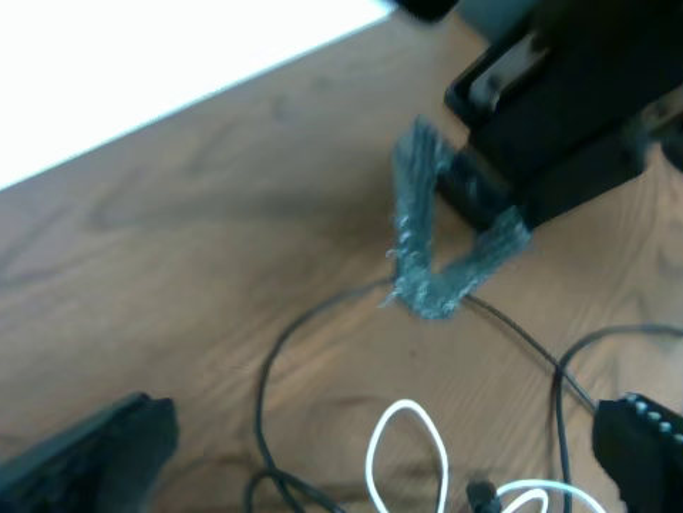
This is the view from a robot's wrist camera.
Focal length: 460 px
camera-nearest of point x=561, y=207 and point x=551, y=339	point x=561, y=207
distance from point x=379, y=456 to point x=561, y=207	21.4 cm
point x=638, y=173 depth estimate	15.0 cm
point x=379, y=456 z-depth	30.9 cm
